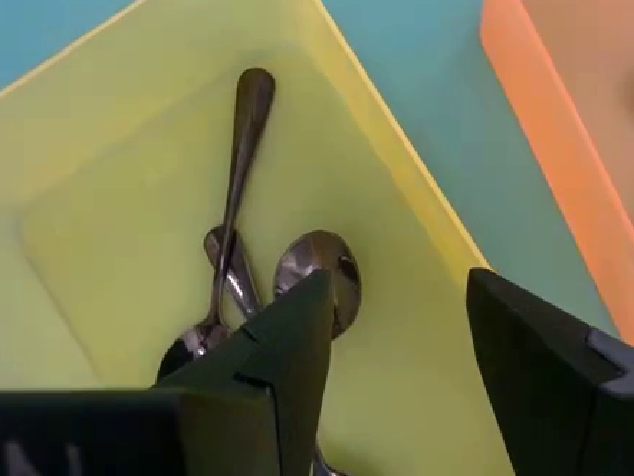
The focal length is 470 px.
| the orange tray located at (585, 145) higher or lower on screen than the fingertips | Higher. |
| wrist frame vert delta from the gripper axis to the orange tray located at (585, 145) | 0.024 metres up. |
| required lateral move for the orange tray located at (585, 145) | Right. |
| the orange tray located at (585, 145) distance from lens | 0.150 metres. |
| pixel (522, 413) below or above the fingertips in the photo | Below. |
